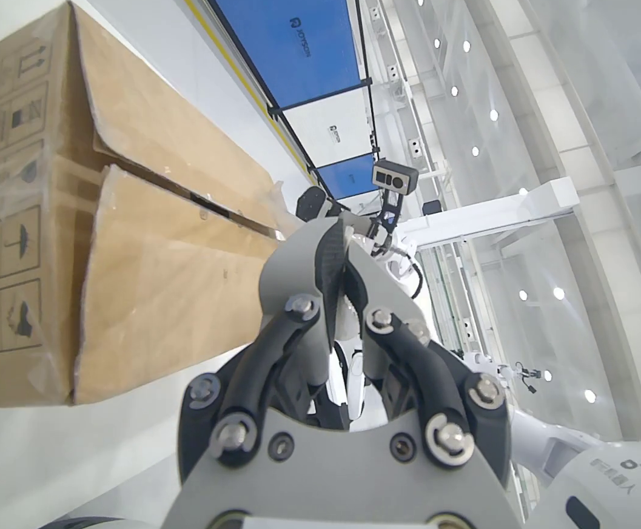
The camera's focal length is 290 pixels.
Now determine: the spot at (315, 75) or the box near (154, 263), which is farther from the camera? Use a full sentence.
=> Between the spot at (315, 75) and the box near (154, 263), the more distant from the lens is the spot at (315, 75).
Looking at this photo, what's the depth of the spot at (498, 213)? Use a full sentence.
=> The range from the camera to the spot at (498, 213) is 4.8 meters.
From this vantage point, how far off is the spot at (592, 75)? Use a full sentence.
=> The range from the camera to the spot at (592, 75) is 3.4 meters.
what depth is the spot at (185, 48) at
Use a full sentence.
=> The distance from the camera to the spot at (185, 48) is 1.7 meters.
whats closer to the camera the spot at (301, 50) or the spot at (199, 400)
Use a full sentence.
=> In this photo, of the spot at (301, 50) and the spot at (199, 400), the one closer to the camera is the spot at (199, 400).
